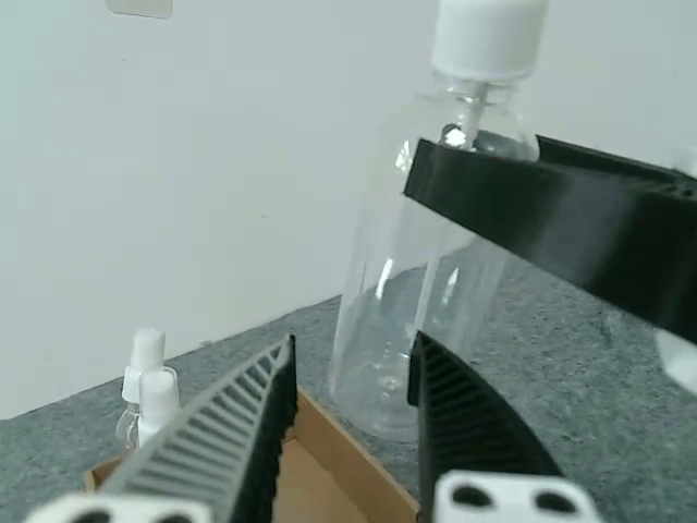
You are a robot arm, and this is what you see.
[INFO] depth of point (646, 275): 7 cm
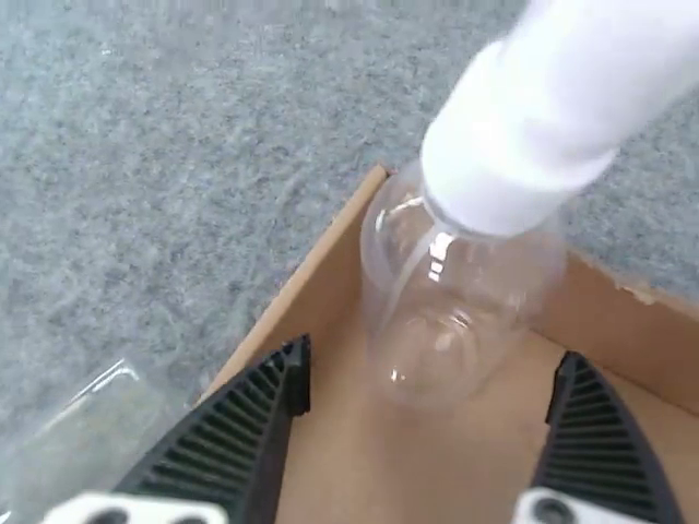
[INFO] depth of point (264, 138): 23 cm
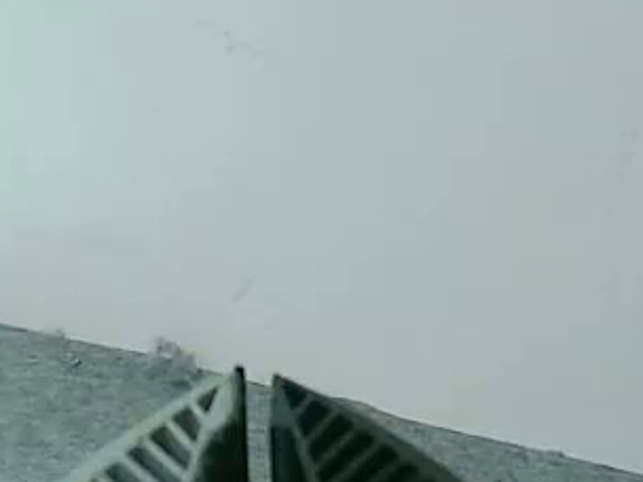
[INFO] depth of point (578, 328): 47 cm
